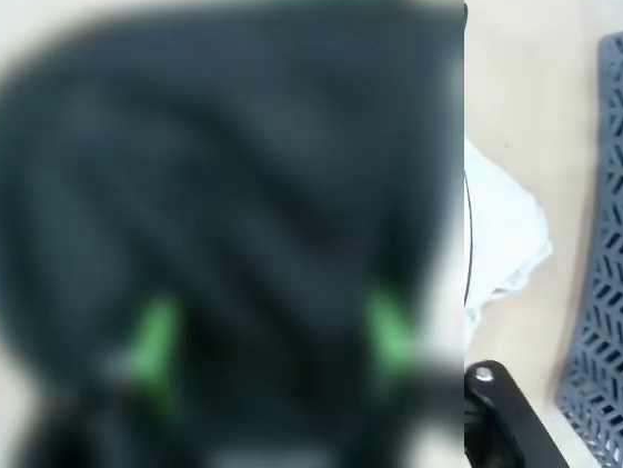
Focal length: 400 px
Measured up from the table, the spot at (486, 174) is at 4.0 cm.
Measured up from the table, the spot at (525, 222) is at 4.3 cm.
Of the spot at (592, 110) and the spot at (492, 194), the spot at (492, 194) is higher.
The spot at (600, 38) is 0.0 cm above the table.
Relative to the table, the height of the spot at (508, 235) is 4.5 cm.
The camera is 19.0 cm above the table.
